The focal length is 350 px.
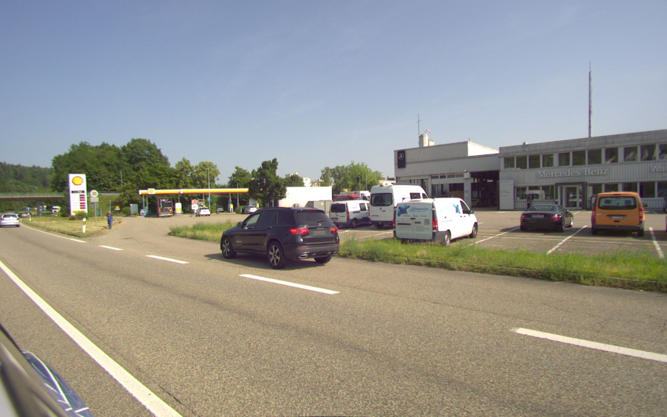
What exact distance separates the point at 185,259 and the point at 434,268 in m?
8.16

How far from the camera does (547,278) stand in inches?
304

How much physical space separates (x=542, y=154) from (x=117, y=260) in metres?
37.2

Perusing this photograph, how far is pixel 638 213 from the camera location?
13.8 meters

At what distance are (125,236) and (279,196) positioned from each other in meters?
38.3

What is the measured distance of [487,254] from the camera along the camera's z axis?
9.74m

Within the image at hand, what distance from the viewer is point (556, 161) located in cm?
3375

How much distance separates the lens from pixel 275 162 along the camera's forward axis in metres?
63.1

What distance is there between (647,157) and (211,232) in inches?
1576

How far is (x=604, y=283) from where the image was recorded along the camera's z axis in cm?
708

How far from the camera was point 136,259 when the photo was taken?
39.4ft

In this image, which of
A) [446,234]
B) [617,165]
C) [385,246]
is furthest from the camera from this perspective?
[617,165]

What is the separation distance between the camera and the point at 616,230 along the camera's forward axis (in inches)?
567

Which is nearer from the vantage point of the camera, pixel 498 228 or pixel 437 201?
pixel 437 201

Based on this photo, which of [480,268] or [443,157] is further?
[443,157]

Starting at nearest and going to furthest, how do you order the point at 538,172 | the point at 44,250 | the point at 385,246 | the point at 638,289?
the point at 638,289 → the point at 385,246 → the point at 44,250 → the point at 538,172

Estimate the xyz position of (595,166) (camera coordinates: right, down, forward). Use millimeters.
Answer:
(24517, -3613, 31736)

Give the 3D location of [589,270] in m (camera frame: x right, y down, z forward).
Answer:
(5.57, 1.32, 7.41)

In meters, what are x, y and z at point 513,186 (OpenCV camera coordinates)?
(19.23, -2.15, 35.91)

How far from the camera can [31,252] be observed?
1420cm

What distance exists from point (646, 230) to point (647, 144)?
872 inches

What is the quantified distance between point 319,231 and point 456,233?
7.44 m

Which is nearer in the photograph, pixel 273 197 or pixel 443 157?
pixel 443 157
